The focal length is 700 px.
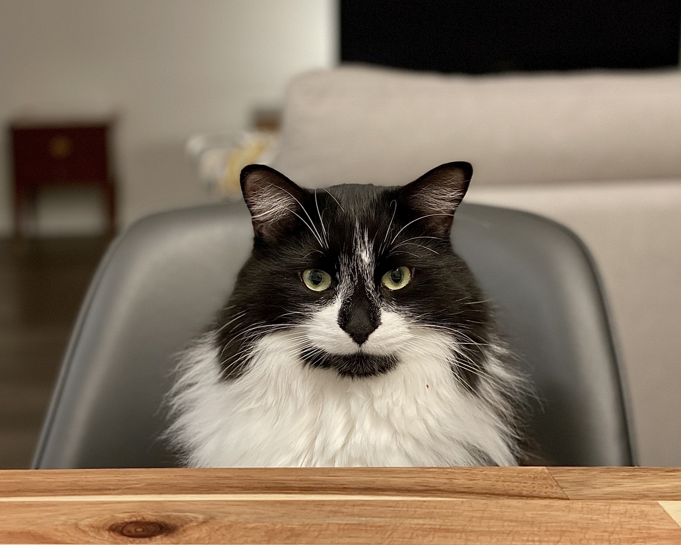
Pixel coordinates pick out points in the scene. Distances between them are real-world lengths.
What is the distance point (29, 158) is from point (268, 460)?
4.42 m

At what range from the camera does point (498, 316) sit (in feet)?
2.26

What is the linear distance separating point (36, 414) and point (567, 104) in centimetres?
181

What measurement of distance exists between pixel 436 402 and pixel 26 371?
2.27 m

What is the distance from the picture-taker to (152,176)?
4984 millimetres

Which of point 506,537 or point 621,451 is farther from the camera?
point 621,451

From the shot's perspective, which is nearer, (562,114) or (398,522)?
(398,522)

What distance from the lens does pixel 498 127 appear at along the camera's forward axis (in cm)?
103

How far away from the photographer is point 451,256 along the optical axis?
1.88 feet

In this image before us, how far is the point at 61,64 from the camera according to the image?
15.6 ft

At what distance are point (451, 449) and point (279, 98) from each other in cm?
466

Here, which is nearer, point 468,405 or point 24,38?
point 468,405

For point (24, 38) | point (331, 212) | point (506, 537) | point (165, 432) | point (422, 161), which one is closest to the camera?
point (506, 537)

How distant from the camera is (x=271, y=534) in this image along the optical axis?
1.20 ft

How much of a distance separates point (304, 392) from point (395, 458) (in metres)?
0.09

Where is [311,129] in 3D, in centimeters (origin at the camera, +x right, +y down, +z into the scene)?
(-4, -21, 101)

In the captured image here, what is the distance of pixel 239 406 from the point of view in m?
0.59

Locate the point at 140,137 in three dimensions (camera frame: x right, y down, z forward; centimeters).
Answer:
(-140, -95, 492)

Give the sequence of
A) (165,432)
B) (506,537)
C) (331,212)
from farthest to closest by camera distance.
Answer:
(165,432) > (331,212) > (506,537)

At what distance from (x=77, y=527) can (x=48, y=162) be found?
454cm

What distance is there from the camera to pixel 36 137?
443 centimetres

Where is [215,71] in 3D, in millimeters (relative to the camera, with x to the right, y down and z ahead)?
(-860, -1387, 4855)

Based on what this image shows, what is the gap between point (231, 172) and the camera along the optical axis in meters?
1.43
